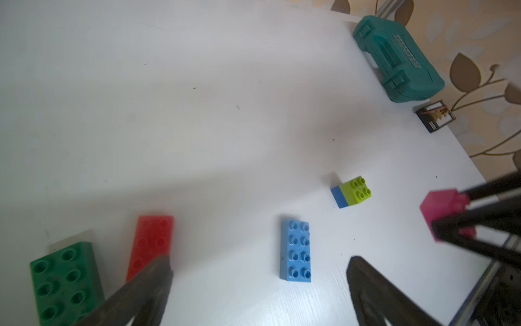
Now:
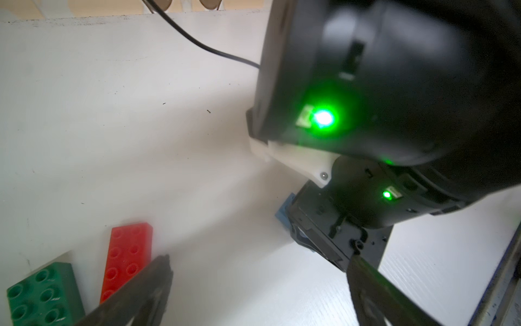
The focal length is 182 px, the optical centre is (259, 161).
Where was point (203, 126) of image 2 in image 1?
[231, 123]
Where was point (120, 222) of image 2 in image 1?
[143, 208]
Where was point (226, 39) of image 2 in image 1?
[262, 30]
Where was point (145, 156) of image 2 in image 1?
[172, 143]
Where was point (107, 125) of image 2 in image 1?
[135, 100]
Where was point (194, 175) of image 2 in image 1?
[219, 173]
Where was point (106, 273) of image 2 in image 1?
[131, 262]
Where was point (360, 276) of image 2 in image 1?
on the gripper
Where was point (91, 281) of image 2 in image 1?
[111, 265]
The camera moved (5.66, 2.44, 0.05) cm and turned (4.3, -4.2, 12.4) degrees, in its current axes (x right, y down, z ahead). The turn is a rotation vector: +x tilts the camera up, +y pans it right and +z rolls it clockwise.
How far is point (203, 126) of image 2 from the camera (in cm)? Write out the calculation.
Match in image 1: (231, 123)
Lens distortion: small
Without the rotation = (231, 123) rotated by (-4.3, 4.2, -12.4) degrees = (239, 143)
Disparity in x = 239 - 203 = 36 px
Pixels from centre = 239 - 259 = -20 px
Depth = (focal length · move right - pixels from centre · move ahead) / disparity = (182 · 5.66 - (-20) · 0.05) / 36 = (1030.12 - (-1)) / 36 = 1031.12 / 36 = 28.6 cm
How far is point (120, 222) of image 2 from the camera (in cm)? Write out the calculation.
Match in image 1: (143, 208)
Lens distortion: small
Without the rotation = (143, 208) rotated by (-4.3, 4.2, -12.4) degrees = (172, 243)
Disparity in x = 172 - 120 = 52 px
Pixels from centre = 172 - 259 = -87 px
Depth = (focal length · move right - pixels from centre · move ahead) / disparity = (182 · 5.66 - (-87) · 0.05) / 52 = (1030.12 - (-4.35)) / 52 = 1034.47 / 52 = 19.9 cm
